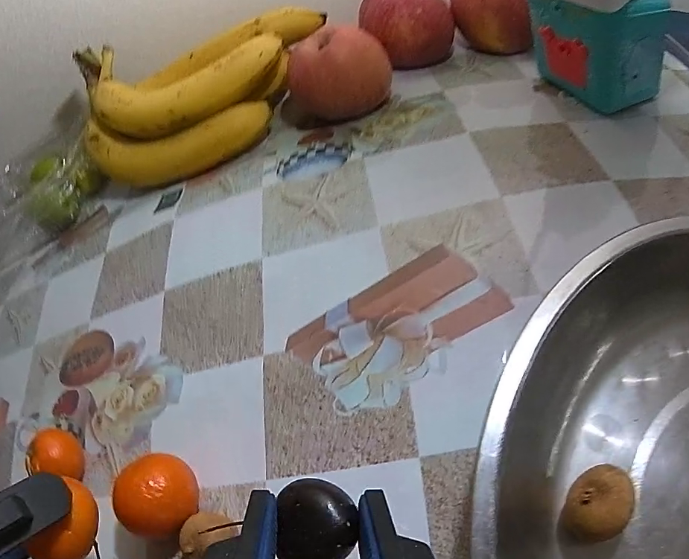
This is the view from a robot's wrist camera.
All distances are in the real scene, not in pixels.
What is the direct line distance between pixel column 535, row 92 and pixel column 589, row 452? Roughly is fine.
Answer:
roughly 10in
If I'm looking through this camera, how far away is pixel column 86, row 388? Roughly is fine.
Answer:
Approximately 10in.
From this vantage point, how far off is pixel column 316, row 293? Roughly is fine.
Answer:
Somewhere near 9in.
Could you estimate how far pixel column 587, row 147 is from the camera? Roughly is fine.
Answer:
It's about 9in away.
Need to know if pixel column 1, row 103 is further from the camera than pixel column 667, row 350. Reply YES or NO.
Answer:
YES
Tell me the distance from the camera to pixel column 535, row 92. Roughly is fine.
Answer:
It's about 11in away.
